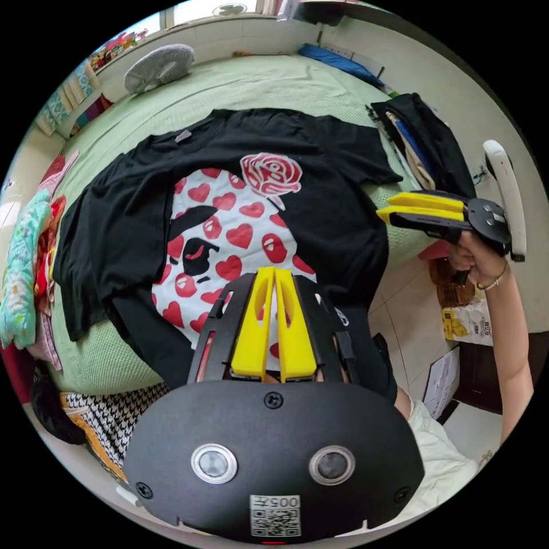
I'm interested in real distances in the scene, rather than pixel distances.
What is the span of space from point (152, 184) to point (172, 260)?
16.3cm

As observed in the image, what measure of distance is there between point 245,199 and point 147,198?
7.86 inches

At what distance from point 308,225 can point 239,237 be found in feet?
0.372

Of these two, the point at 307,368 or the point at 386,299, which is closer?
the point at 307,368

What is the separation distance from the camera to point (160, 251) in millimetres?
234

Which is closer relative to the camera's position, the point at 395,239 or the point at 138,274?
the point at 138,274

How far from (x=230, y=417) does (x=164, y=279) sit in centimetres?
25.4

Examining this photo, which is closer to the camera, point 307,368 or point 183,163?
point 307,368

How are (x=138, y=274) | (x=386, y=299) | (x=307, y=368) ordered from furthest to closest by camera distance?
(x=386, y=299) > (x=138, y=274) > (x=307, y=368)

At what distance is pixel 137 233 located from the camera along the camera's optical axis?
22.5cm

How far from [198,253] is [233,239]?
0.062 meters

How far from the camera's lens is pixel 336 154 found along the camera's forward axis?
274 mm

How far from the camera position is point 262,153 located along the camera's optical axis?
26.1cm

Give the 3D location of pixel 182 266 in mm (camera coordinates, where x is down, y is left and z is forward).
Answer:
(-18, 158, 239)

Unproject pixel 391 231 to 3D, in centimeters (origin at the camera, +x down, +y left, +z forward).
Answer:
(-9.8, -24.1, 28.2)

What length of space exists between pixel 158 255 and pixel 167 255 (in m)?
0.017

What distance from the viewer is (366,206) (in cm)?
26.3

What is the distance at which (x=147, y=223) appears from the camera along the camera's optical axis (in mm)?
231

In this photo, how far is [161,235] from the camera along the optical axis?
0.236 meters

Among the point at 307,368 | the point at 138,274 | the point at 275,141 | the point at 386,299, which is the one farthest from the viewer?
the point at 386,299

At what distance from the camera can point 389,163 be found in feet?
0.988

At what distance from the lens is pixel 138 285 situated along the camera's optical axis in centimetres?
21.4

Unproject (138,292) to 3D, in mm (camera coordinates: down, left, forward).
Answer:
(25, 236, 212)
